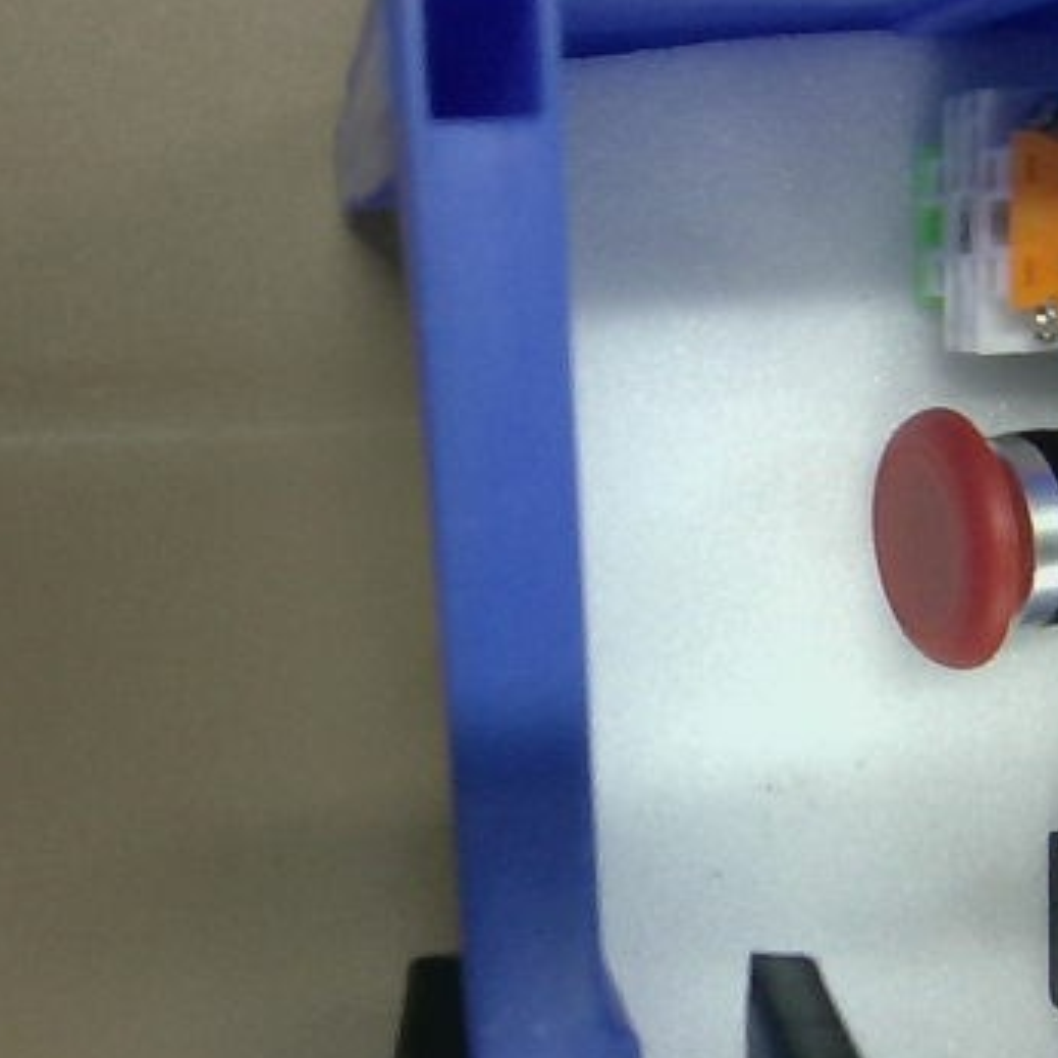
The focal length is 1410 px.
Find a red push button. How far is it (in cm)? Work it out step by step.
Location: (967, 539)
Edge pixels: (954, 411), (954, 668)
Span in pixels = 668 − 411 = 257 px
True span ≈ 3.8 cm
Distance = focal length × true span / span in pixels = 1410 × 3.8 / 257 = 20.8 cm
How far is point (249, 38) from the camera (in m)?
0.225
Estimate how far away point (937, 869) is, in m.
0.243
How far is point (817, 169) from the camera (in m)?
0.218
